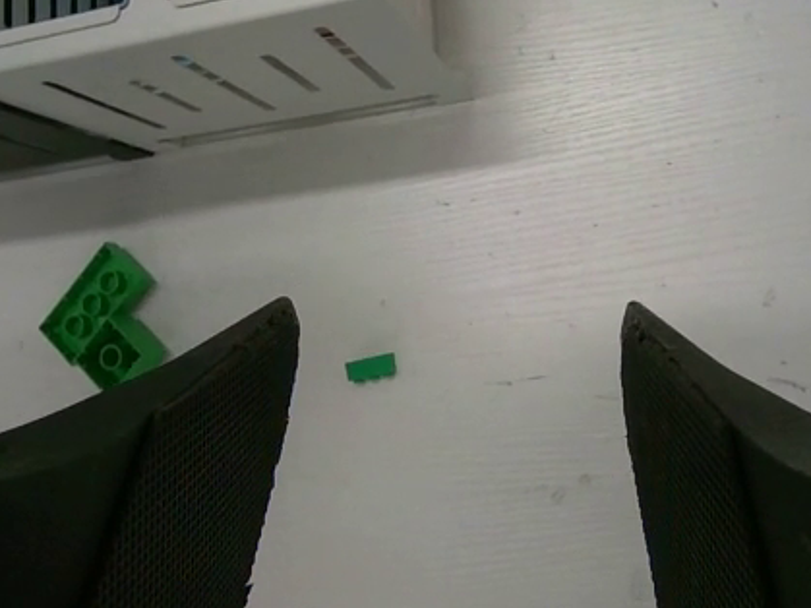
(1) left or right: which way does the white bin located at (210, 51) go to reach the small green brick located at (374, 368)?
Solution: Right
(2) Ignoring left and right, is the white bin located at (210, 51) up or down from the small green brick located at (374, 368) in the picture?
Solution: Up
